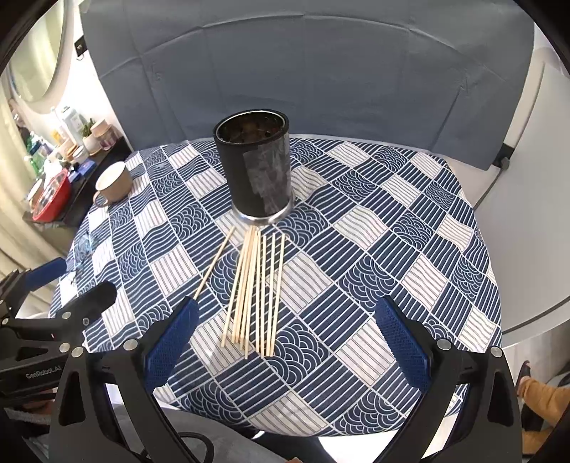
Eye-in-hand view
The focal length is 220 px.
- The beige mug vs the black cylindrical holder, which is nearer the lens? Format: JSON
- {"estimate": "black cylindrical holder"}
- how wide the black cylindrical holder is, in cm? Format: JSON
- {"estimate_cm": 9.7}
